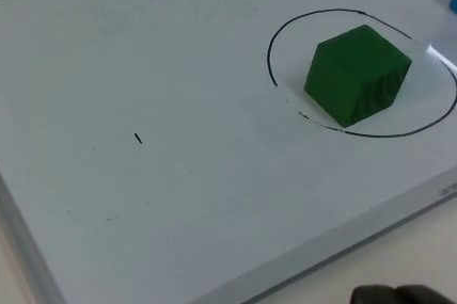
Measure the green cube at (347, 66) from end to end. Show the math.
True span ≈ 7.5 cm
Edge pixels: (322, 42), (389, 105)
Apparent span = √((389 − 322)² + (105 − 42)²) = 92 px
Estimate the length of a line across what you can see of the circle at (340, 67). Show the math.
True span ≈ 15.7 cm
Edge pixels: (271, 38), (449, 114)
Apparent span = √((449 − 271)² + (114 − 38)²) = 194 px
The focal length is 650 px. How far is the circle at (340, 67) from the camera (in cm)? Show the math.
Distance = focal length × true span ÷ apparent span = 650 × 15.7 ÷ 194 = 52.6 cm
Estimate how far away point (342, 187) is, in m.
0.47
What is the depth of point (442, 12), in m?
0.60
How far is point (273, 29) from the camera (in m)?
0.59
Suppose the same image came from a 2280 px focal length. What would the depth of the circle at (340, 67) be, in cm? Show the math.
Distance = focal length × true span ÷ apparent span = 2280 × 15.7 ÷ 194 = 184.5 cm
